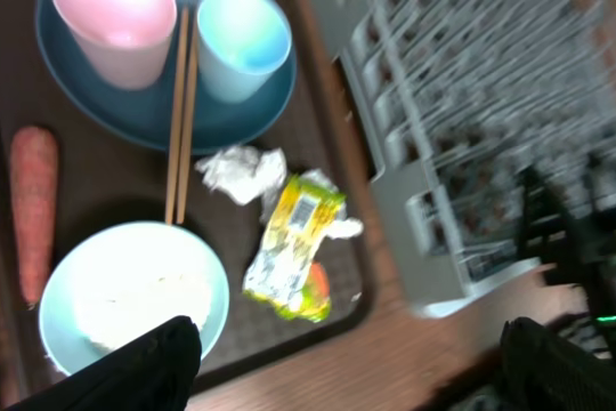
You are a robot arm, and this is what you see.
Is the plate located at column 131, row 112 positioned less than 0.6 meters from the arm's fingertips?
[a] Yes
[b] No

a

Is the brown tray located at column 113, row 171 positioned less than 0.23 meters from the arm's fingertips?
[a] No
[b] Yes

a

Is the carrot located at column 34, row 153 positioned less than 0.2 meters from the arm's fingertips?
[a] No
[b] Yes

a

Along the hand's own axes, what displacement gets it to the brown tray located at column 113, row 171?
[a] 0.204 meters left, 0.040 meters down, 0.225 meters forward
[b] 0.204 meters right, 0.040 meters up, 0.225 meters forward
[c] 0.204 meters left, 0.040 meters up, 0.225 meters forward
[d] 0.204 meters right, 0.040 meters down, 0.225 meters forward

a

